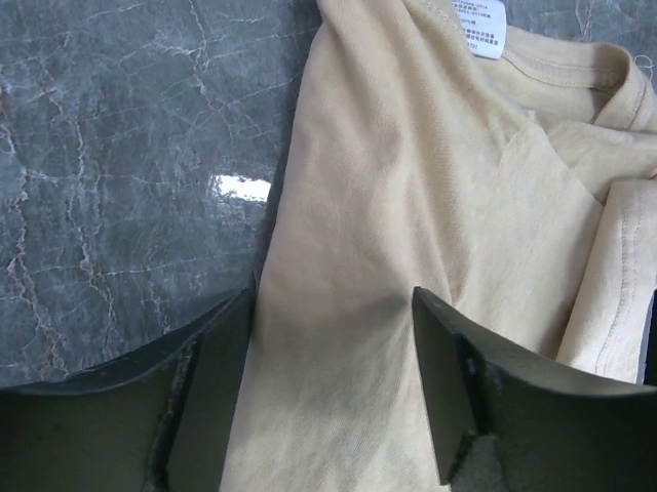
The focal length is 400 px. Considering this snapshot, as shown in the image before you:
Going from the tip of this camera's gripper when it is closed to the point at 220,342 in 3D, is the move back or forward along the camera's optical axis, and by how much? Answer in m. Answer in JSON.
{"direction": "back", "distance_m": 0.039}

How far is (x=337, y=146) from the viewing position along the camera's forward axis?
0.464 feet

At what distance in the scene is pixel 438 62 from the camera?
0.492ft

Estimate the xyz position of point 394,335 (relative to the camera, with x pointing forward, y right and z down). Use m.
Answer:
(0.154, 0.023, 0.034)

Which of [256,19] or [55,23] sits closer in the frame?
[55,23]

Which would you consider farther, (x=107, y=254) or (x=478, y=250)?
(x=478, y=250)

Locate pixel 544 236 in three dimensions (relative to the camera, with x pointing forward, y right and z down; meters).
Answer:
(0.200, 0.105, -0.006)

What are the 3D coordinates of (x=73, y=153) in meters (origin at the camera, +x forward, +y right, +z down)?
(0.129, -0.084, -0.031)

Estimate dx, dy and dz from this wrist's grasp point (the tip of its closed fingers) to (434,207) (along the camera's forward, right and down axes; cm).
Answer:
(1.1, 4.2, -3.4)

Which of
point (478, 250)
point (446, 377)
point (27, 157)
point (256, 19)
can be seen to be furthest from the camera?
point (478, 250)

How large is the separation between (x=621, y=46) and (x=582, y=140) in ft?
0.269

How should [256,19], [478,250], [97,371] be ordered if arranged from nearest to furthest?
[97,371] < [256,19] < [478,250]

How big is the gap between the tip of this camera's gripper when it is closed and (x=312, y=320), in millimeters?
11

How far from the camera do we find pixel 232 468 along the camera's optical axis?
0.145 metres

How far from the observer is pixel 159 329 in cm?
14.2

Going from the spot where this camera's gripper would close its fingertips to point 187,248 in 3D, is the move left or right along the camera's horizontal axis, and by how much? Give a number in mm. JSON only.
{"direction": "left", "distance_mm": 51}

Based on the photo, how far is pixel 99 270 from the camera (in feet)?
0.438

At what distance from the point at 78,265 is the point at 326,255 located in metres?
0.083

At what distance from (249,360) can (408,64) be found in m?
0.120

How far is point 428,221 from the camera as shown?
0.159m

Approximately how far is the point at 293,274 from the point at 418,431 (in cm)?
8.4

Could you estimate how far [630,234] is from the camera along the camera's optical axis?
0.205 metres

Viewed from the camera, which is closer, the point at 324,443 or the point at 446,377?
the point at 446,377

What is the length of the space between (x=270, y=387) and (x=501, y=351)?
0.288 feet

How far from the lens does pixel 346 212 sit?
0.142 metres

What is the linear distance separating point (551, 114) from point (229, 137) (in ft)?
0.538

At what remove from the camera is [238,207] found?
0.151 meters
